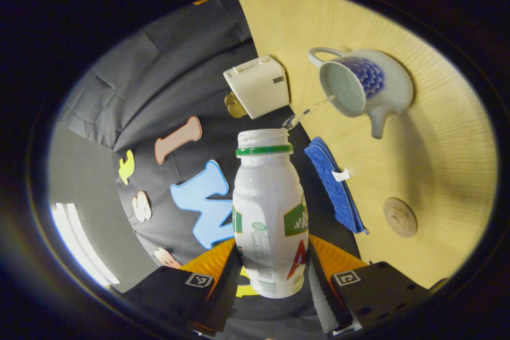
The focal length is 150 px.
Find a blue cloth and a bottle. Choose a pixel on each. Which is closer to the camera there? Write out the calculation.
Blue cloth: pixel (317, 151), depth ≈ 45.1 cm
Bottle: pixel (268, 201), depth ≈ 8.9 cm
Comparison: 8.9 < 45.1
Closer: bottle
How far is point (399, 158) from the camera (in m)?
0.156
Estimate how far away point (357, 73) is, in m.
0.080
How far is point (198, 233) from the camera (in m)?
0.598
